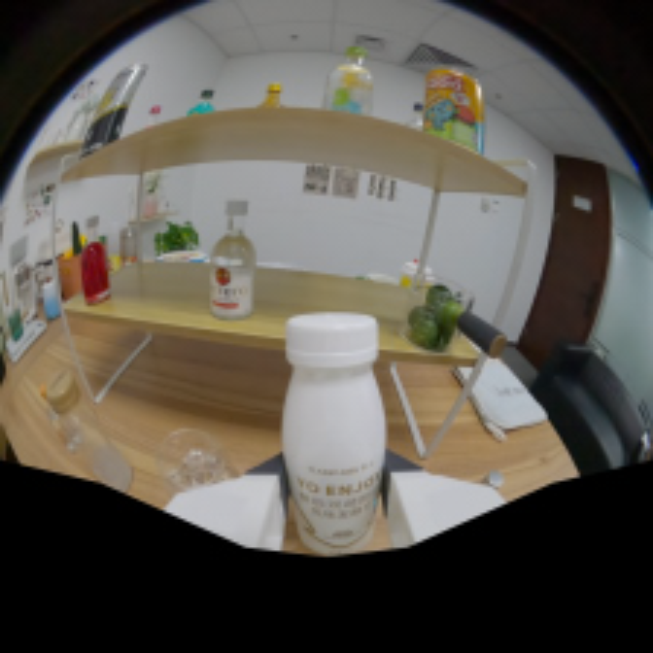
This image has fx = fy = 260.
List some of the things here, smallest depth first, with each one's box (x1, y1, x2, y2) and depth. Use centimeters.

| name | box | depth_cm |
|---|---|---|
| clear glass liquor bottle | [210, 201, 257, 321] | 18.1 |
| clear drinking glass | [157, 429, 239, 493] | 18.9 |
| glass of green limes | [402, 280, 472, 353] | 19.5 |
| white notebook | [455, 359, 548, 429] | 37.6 |
| clear glass jar | [120, 227, 137, 265] | 51.6 |
| green potted plant | [155, 222, 198, 257] | 119.0 |

